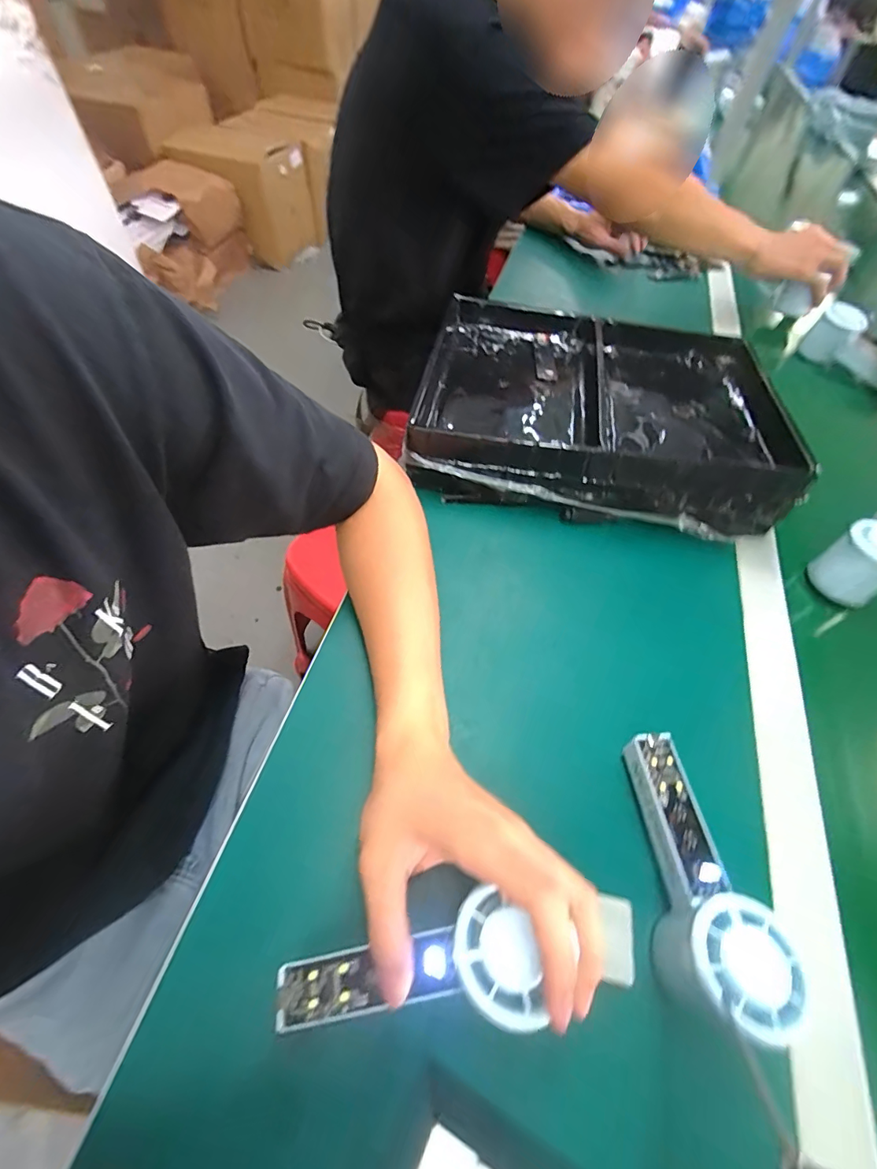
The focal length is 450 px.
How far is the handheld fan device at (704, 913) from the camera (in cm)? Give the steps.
Endpoints: (623, 752), (793, 1043)
True size ≈ 20.7 cm
Apparent size = √((793 − 623)² + (1043 − 752)²) = 337 px
Distance = focal length × true size ÷ apparent size = 450 × 20.7 ÷ 337 = 27.6 cm
